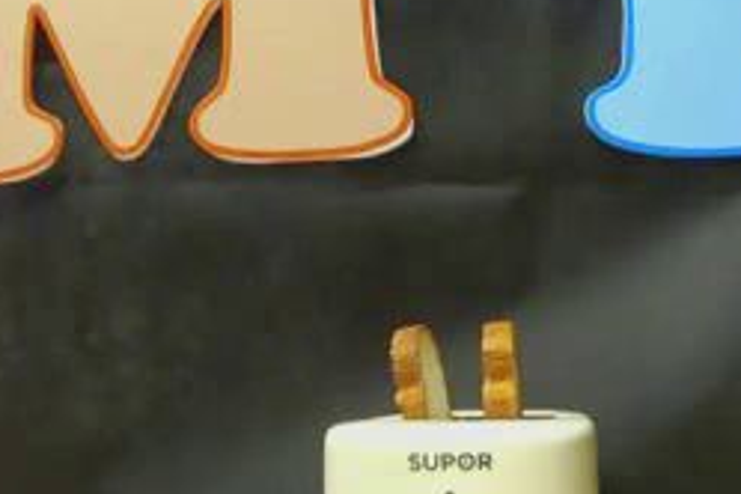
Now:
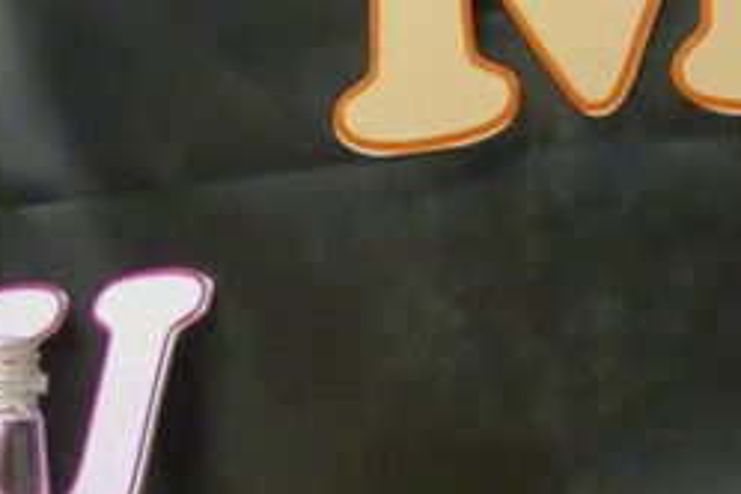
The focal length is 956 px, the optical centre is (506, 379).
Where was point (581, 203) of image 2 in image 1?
[110, 233]
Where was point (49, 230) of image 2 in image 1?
out of view
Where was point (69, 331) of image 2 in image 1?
out of view
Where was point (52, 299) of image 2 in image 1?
out of view
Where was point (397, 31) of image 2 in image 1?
out of view
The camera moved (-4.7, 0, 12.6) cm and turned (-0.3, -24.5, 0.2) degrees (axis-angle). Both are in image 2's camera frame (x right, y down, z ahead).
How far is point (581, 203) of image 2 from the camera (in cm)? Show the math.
Same point in image 1: (110, 233)
Lens distortion: too large to triangulate
Depth ≈ 60.5 cm
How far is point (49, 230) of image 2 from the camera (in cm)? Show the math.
Same point in image 1: out of view, so can't triangulate
Depth ≈ 77.2 cm
